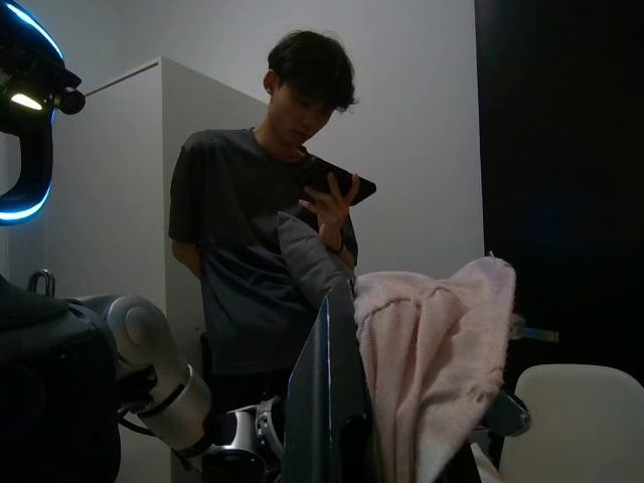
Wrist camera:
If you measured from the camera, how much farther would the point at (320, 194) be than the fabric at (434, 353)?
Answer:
74.5 centimeters, approximately.
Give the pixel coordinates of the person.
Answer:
(262, 252)
